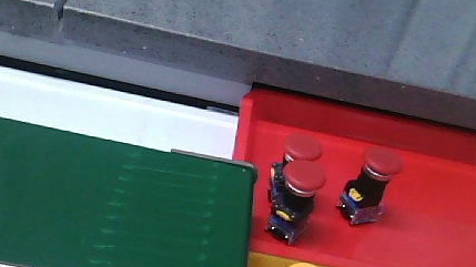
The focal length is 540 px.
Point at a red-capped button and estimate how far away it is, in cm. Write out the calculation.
Position in the image: (301, 145)
Edges: (285, 146), (321, 146)
Size in the image = 321 - 285 = 36 px
Real size ≈ 3.4 cm
Distance from the camera = focal length × real size / size in the image = 540 × 3.4 / 36 = 51.0 cm
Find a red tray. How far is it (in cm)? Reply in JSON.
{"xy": [463, 228], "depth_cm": 57.7}
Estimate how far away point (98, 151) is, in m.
0.47
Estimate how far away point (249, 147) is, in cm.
58.7
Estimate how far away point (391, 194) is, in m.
0.60
